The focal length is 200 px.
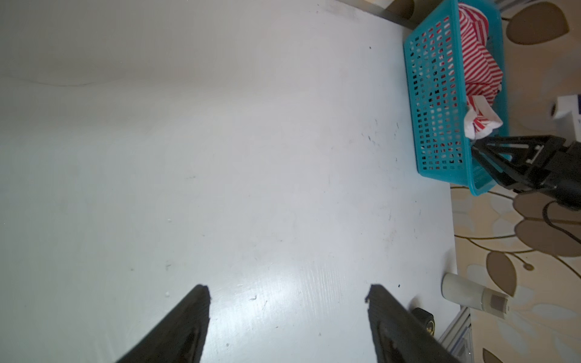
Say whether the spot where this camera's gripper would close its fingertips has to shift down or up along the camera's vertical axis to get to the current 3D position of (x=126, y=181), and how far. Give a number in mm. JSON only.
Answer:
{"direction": "up", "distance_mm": 50}

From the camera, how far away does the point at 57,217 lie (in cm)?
16.3

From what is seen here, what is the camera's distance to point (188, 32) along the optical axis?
21.6cm

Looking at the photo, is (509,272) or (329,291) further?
(509,272)

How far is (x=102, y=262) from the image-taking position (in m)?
0.178

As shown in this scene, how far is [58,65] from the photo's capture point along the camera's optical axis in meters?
0.165

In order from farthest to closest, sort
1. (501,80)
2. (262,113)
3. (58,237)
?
(501,80)
(262,113)
(58,237)

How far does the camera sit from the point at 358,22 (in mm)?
359

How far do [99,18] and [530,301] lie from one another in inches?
36.95

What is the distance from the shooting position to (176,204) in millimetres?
208

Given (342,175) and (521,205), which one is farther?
(521,205)

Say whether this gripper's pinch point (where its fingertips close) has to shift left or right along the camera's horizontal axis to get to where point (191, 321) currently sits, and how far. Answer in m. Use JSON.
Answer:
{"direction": "left", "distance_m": 0.038}

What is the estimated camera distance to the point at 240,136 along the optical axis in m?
0.244

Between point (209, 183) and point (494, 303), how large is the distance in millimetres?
621

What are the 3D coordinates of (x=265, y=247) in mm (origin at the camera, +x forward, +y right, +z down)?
(260, -30, 81)

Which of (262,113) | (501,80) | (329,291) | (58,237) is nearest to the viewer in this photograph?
(58,237)

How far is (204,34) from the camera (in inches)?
8.84

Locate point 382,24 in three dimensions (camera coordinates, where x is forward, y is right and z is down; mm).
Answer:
(396, 182, -287)

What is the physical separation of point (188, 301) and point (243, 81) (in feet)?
0.757

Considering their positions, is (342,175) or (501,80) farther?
(501,80)

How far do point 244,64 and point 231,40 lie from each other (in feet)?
0.090

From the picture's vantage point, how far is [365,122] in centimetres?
36.7

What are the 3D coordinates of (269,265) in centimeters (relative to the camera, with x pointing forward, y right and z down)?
(26.3, -2.6, 10.3)

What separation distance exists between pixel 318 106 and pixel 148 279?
11.37 inches

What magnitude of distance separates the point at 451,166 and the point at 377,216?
0.171 m

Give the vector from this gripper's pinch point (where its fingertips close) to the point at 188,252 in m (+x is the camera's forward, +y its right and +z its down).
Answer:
(0.118, -0.106, 0.021)

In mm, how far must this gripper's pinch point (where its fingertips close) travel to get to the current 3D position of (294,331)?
237
